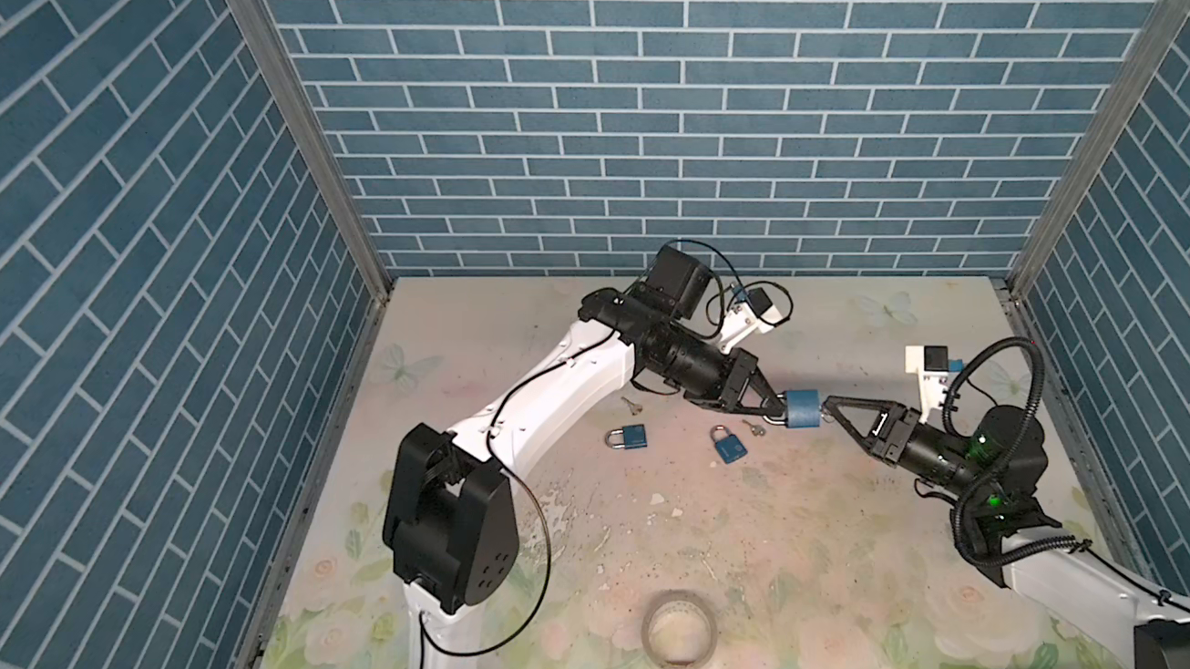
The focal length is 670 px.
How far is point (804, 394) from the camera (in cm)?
78.8
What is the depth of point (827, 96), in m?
0.983
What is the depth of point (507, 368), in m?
1.118
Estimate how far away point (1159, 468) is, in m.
0.922
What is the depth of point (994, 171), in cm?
109.1
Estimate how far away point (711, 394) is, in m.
0.727
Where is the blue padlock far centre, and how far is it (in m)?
(731, 448), 1.001 m
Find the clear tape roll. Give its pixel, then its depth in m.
(680, 630), 0.848 m
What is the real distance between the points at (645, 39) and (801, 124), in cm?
26.7
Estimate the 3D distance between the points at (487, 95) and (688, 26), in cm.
31.2
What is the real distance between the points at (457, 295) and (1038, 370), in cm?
96.8
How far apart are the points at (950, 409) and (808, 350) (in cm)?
40.4
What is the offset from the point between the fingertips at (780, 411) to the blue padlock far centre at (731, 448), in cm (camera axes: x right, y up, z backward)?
-4.0, -7.8, -21.6
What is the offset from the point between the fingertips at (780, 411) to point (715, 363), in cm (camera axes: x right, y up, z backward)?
-7.9, 5.8, 5.0
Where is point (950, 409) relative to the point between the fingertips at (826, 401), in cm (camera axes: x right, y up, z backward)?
13.0, -0.6, 4.1
